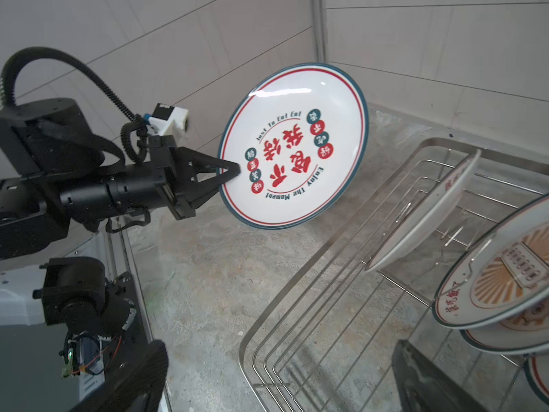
Tell me the distance from the viewpoint to pixel (162,38).

53.2 cm

In the actual world, pixel (206,195) is how far from pixel (499,337)?

33.8 cm

By how much does the camera's distance to pixel (381,307) exceed its distance to pixel (325,114)?

4.7 cm

Along the viewing direction, how far away is pixel (264,213)?

28.7 cm

What distance separates pixel (499,337) from the camera?

20.1 cm

